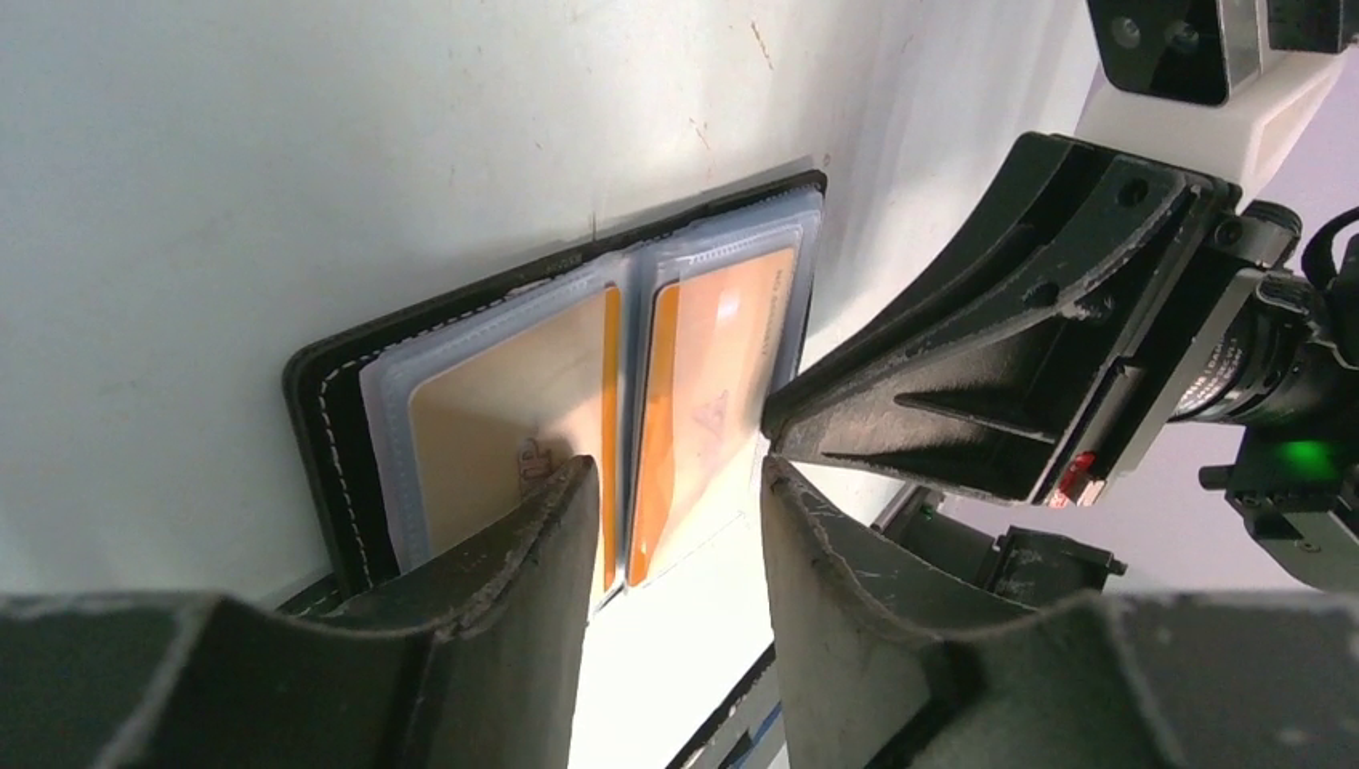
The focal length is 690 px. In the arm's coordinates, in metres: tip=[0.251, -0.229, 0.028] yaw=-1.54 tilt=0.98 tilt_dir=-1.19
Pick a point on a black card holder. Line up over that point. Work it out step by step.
Black card holder: at (322, 393)
Going straight down, the gripper lands at: (614, 440)
Error right in the picture ≈ -0.057 m
Error up in the picture ≈ 0.045 m
Picture right, in the arm's axes = (cos(yaw), sin(yaw)) = (cos(-1.54), sin(-1.54)) = (0.031, -1.000)
Picture up, in the arm's axes = (-sin(yaw), cos(yaw)) = (1.000, 0.031)
Move = error right × picture right + error up × picture up = -0.057 × (0.031, -1.000) + 0.045 × (1.000, 0.031) = (0.043, 0.058) m
Goal = tip + move = (0.251, -0.229) + (0.043, 0.058) = (0.294, -0.171) m
Distance to move = √(0.043² + 0.058²) = 0.072 m
Lined up to begin with (within 0.02 m)? 0.072 ≥ 0.02, so no
